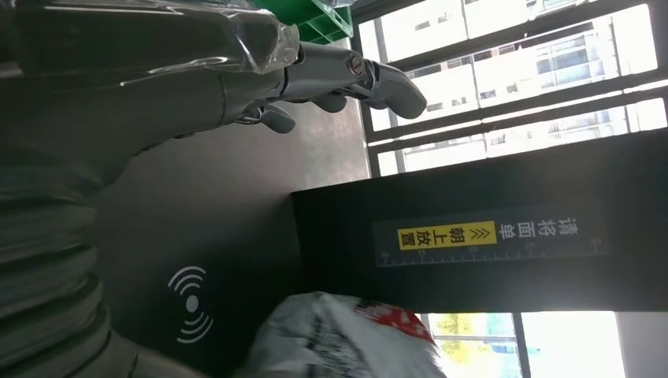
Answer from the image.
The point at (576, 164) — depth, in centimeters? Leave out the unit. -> 29.5
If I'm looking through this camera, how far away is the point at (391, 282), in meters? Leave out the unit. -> 0.363
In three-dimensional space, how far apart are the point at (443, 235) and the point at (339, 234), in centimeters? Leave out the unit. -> 11.4
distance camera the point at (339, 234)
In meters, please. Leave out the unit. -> 0.386
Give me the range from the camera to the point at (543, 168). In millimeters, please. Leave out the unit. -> 305
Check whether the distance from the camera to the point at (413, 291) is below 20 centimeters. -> No
